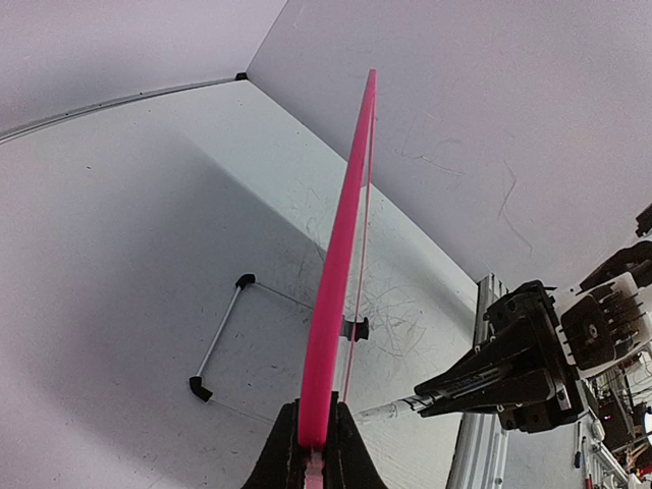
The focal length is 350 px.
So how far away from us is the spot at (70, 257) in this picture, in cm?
Approx. 28.4 cm
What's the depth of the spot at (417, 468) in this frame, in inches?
Approx. 13.4 in
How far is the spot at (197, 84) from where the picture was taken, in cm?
Approx. 63.1 cm
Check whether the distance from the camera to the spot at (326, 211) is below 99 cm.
Yes
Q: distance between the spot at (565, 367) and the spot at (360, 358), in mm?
Approx. 272 mm
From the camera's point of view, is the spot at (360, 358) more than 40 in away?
No
